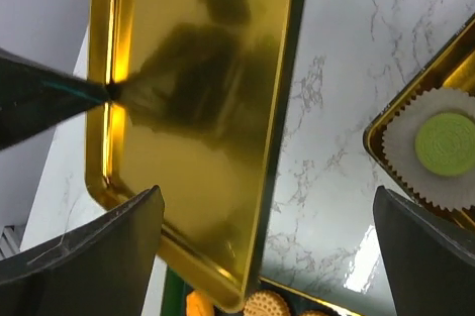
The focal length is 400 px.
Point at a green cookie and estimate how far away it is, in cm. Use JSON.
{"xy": [450, 138], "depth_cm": 27.2}
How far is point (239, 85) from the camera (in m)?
0.194
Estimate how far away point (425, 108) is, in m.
0.278
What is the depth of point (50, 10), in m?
0.633
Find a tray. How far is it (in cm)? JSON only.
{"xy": [466, 65], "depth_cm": 26.9}
